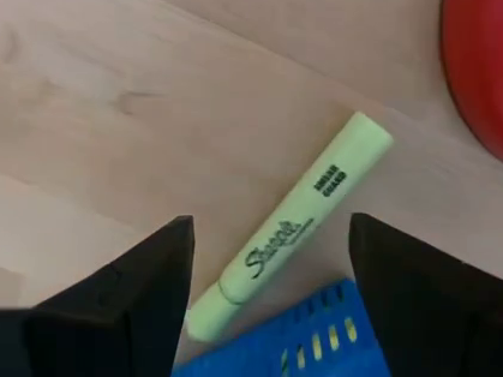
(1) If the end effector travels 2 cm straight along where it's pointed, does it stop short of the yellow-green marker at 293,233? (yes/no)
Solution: yes
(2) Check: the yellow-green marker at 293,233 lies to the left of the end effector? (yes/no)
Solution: no
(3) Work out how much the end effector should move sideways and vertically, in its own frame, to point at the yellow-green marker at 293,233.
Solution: 1.4 cm right and 2.1 cm down
